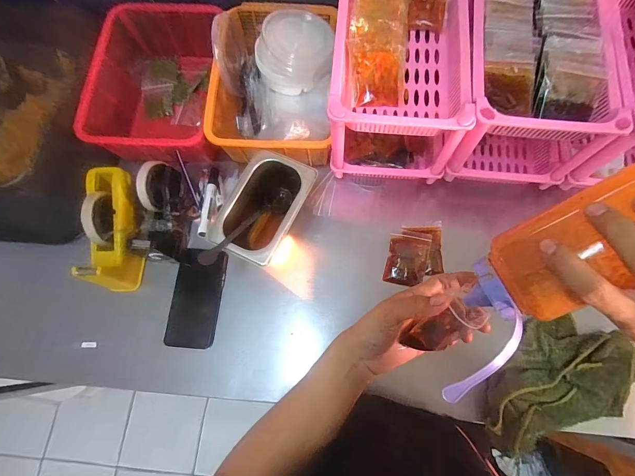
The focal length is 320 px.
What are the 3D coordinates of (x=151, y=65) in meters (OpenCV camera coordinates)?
(-0.344, -0.359, 0.710)

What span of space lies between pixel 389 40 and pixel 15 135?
0.691 metres

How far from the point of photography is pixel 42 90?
69.9 centimetres

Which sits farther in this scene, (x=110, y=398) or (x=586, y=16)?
(x=110, y=398)

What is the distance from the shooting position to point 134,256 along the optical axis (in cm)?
56.8

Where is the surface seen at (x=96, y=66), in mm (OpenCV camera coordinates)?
(-393, -305, 612)

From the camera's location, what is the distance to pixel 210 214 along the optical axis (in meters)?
0.538

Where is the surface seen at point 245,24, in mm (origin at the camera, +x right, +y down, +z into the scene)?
(-140, -421, 663)

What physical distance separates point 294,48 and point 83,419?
155.4 centimetres

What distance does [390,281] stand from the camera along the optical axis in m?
0.559

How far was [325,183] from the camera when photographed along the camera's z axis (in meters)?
0.616

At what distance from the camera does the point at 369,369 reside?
0.340 meters

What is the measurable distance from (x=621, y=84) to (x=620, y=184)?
0.347m

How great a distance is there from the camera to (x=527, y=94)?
18.09 inches

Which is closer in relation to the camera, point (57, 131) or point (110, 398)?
point (57, 131)

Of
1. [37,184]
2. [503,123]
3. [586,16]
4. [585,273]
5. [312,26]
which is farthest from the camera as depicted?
[37,184]

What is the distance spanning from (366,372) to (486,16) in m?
0.544

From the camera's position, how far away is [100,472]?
127.1 cm

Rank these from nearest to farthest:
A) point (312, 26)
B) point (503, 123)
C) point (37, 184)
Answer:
point (503, 123)
point (312, 26)
point (37, 184)

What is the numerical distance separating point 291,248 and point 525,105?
1.394 feet

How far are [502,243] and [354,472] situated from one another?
0.358 meters

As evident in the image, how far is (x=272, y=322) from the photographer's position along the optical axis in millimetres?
554

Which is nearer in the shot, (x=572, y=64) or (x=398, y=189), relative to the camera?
(x=572, y=64)
